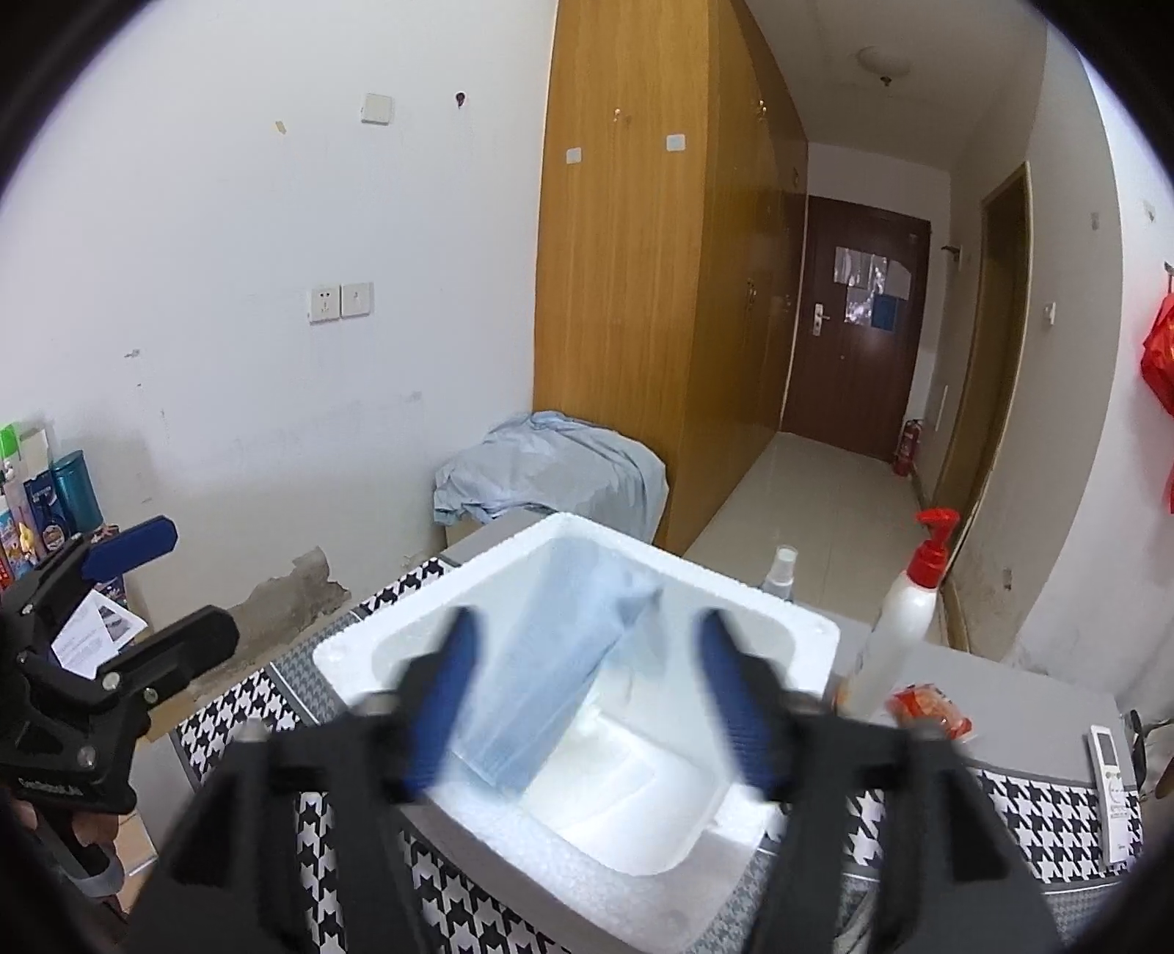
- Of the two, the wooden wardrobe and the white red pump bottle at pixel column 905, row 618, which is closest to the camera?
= white red pump bottle
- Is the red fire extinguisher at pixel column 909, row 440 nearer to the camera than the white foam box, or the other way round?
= white foam box
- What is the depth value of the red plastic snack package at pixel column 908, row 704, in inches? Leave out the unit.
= 11.4
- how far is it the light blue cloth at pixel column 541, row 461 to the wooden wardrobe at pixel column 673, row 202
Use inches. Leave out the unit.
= 34.8
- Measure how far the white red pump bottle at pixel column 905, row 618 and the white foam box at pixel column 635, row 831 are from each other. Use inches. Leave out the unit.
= 8.8
